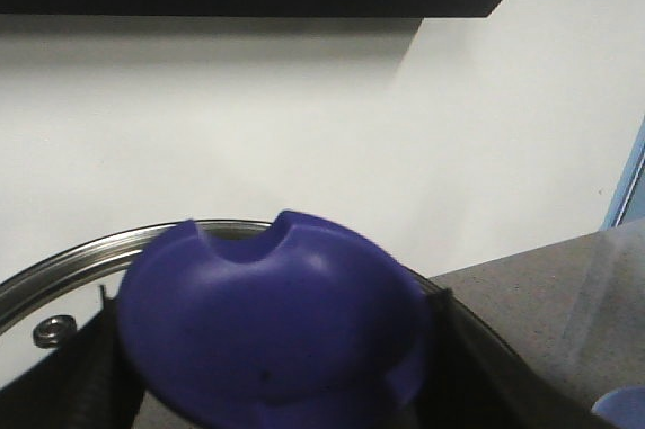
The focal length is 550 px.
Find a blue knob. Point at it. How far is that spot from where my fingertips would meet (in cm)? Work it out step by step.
Where the fingertips would meet: pixel (282, 330), depth: about 11.6 cm
Blue knob: pixel (280, 338), depth: about 10.9 cm
Forward = object depth - fingertip depth = 10.9 - 11.6 = -0.7 cm
Right of the fingertips: about -0.1 cm
Down from the fingertips: about -0.1 cm
Distance = sqrt(forward^2 + right^2 + down^2) = sqrt((-0.7)^2 + (-0.1)^2 + (-0.1)^2) = 0.7 cm
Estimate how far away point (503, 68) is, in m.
0.536
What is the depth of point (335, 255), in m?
0.122
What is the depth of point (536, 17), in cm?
52.7
